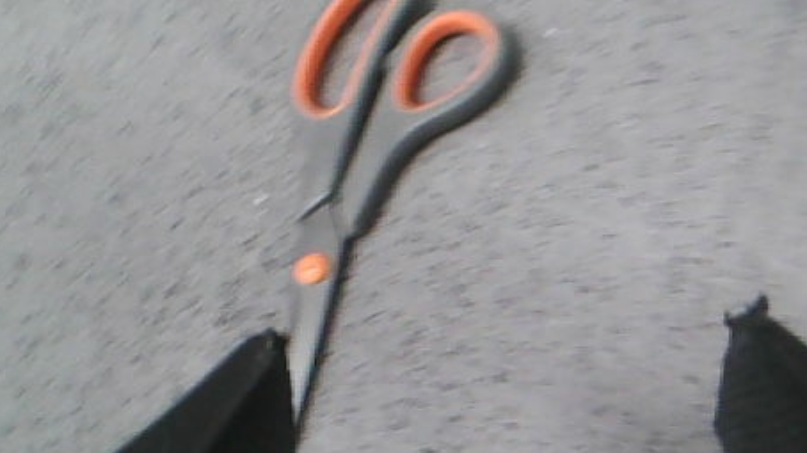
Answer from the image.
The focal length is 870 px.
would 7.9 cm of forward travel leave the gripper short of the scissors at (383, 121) yes
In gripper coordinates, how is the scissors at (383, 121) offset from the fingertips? 4.1 cm left; 2.4 cm down; 18.4 cm forward
